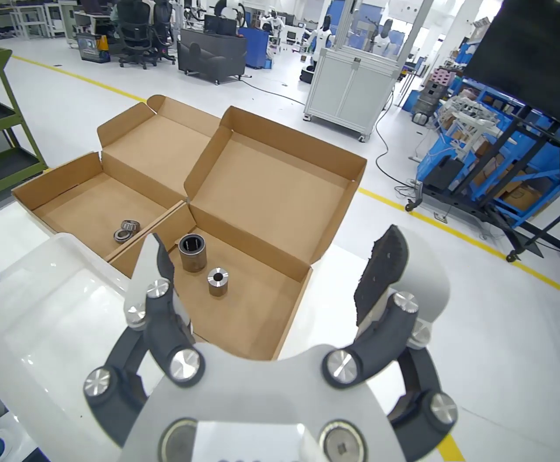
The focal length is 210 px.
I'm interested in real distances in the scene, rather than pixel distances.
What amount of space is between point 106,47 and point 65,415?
13.566 ft

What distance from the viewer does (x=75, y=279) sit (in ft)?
1.260

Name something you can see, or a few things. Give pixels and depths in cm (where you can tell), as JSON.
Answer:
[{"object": "clear plastic bin", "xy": [56, 280]}, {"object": "shorter steel bushing", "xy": [218, 280], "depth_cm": 40.2}, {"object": "dark cylindrical sleeve", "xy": [193, 253], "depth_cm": 38.8}]

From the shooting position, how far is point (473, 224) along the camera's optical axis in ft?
5.780

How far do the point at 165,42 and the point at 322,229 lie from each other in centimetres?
401.5

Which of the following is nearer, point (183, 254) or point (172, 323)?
point (172, 323)

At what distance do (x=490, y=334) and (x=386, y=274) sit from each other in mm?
1664

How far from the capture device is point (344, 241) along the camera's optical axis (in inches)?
53.47

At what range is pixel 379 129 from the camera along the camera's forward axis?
9.575ft

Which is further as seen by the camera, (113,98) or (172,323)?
(113,98)

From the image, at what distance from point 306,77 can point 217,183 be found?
4108 mm

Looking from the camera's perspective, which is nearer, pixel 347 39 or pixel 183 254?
pixel 183 254

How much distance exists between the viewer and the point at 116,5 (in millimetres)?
2330

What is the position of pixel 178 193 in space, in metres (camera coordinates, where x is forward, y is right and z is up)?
(0.490, -0.225, 0.067)

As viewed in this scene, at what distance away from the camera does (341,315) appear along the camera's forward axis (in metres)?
0.431

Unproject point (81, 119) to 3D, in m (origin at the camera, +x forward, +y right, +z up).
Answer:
(1.682, -1.649, 0.879)

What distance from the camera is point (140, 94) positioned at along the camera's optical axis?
221.3 centimetres

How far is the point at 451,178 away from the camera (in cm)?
165.2
